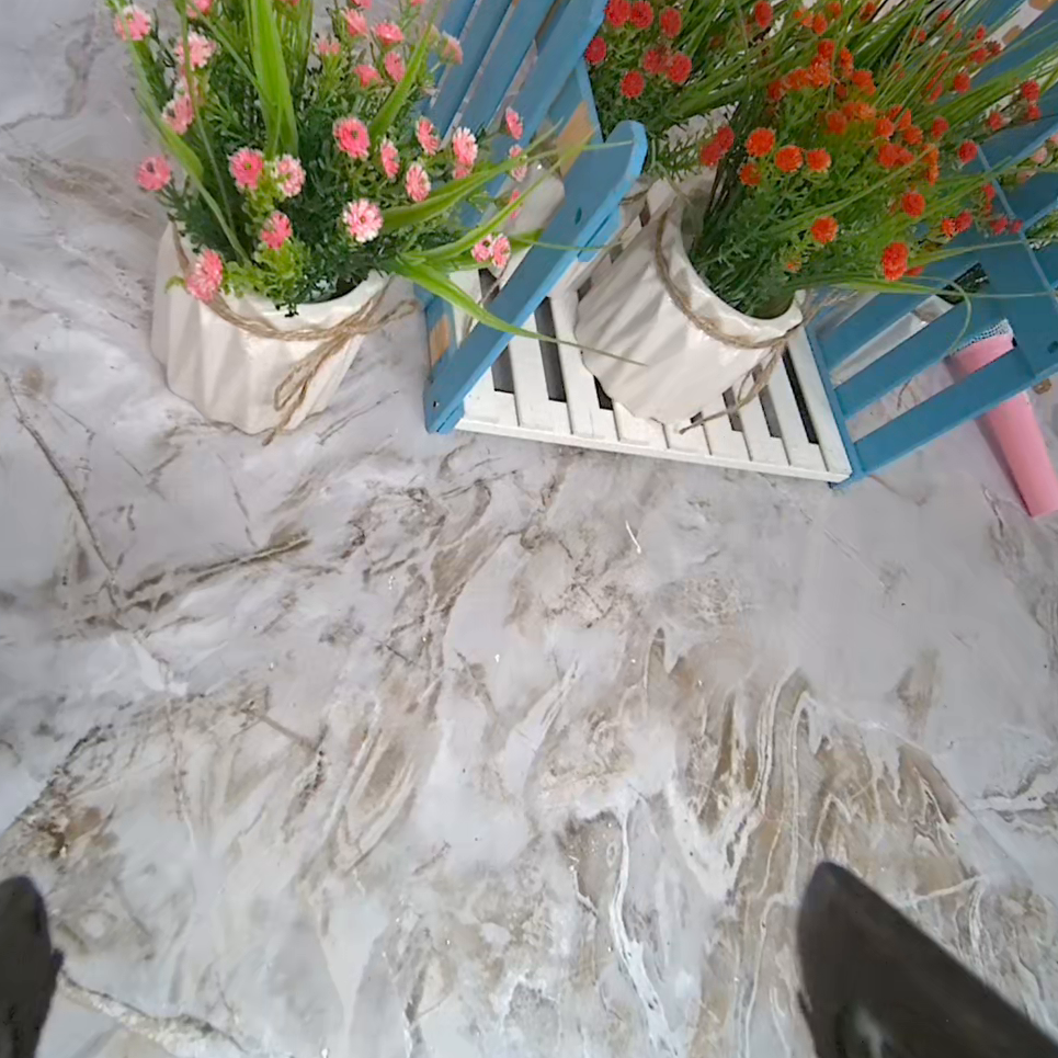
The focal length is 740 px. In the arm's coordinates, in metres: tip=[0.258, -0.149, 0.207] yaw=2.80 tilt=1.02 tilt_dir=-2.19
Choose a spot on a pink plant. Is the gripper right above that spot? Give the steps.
Pink plant: pixel (361, 214)
Going straight down, the gripper lands at: (200, 910)
Offset right in the picture ≈ -0.001 m
Offset up in the picture ≈ 0.155 m
Picture right, in the arm's axes = (cos(yaw), sin(yaw)) = (cos(2.80), sin(2.80)) = (-0.942, 0.335)
Picture up, in the arm's axes = (-sin(yaw), cos(yaw)) = (-0.335, -0.942)
Move = offset right · picture right + offset up · picture up = -0.001 · (-0.942, 0.335) + 0.155 · (-0.335, -0.942) = (-0.051, -0.146) m
New position = tip + move = (0.258, -0.149) + (-0.051, -0.146) = (0.207, -0.295) m
Length of the move = √((-0.051)² + (-0.146)²) = 0.155 m
Lined up (within 0.02 m)? 0.155 ≥ 0.02, so no
